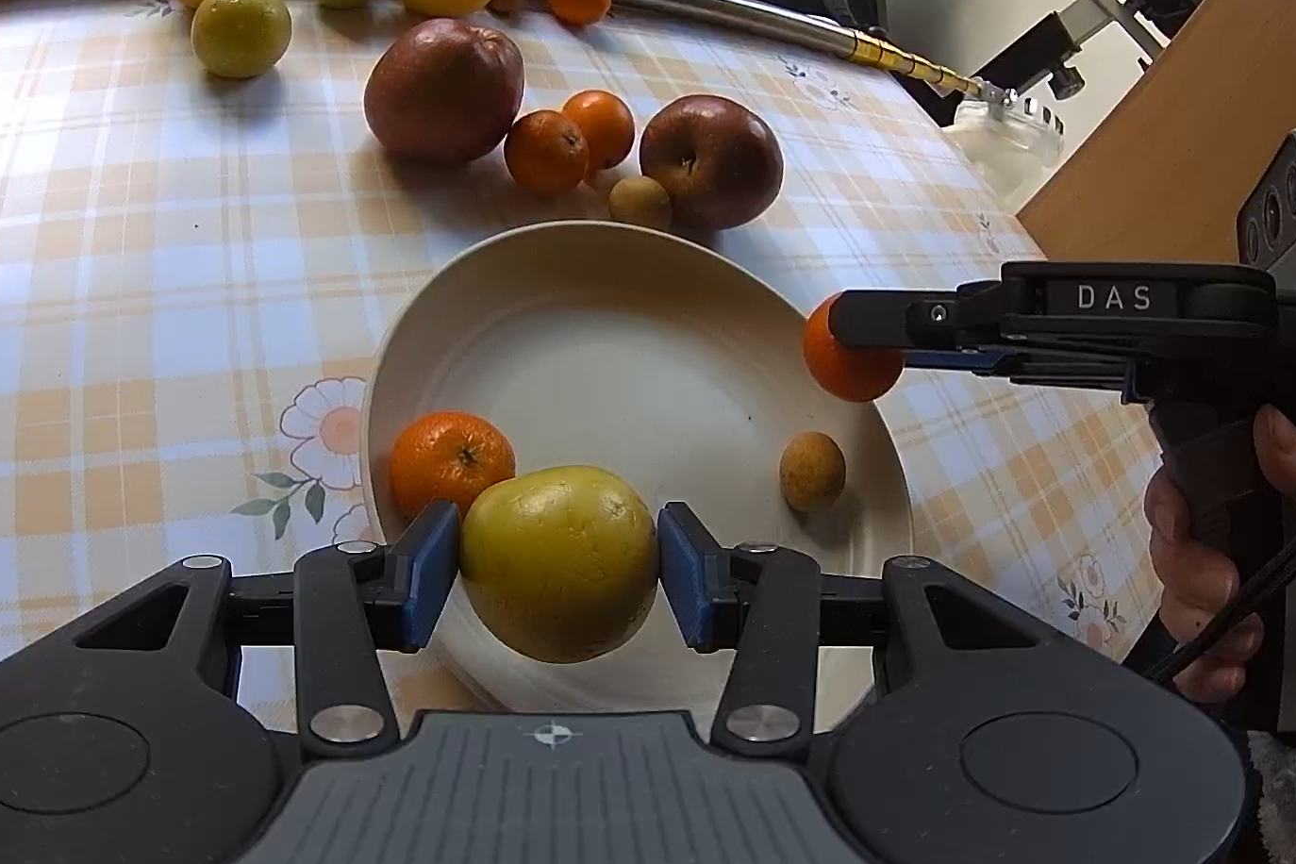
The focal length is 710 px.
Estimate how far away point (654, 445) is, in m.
0.25
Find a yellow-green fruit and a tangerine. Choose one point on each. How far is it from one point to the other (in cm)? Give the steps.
Yellow-green fruit: at (559, 560), depth: about 12.4 cm
Tangerine: at (453, 464), depth: about 18.5 cm
Offset across the image: about 2.9 cm
Depth offset = 18.5 - 12.4 = 6.1 cm
Distance = sqrt(offset across the image^2 + depth offset^2) = sqrt(2.9^2 + 6.1^2) = 6.8 cm
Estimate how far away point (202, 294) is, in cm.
22.4
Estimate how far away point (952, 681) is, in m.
0.06
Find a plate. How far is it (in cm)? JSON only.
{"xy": [663, 268], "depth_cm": 27.9}
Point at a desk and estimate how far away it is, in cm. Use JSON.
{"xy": [50, 240], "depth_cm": 21.2}
